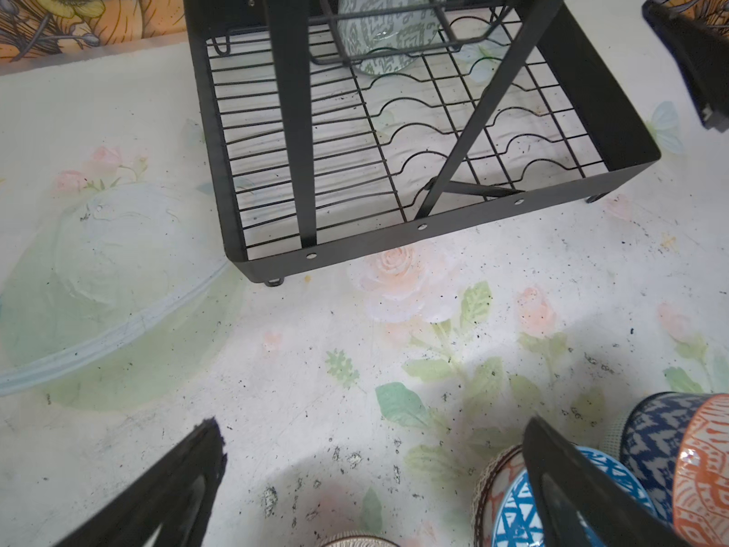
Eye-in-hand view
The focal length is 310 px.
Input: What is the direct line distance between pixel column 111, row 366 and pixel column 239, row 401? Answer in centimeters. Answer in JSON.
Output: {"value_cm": 10.7}
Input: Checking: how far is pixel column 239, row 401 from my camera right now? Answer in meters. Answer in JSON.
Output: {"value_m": 0.263}
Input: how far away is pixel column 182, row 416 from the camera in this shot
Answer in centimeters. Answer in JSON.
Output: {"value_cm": 25.7}
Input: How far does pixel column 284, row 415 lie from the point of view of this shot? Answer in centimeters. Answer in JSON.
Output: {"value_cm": 26.3}
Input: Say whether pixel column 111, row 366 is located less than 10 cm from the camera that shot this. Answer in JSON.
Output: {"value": false}
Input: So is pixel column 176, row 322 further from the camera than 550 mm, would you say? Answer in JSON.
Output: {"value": false}
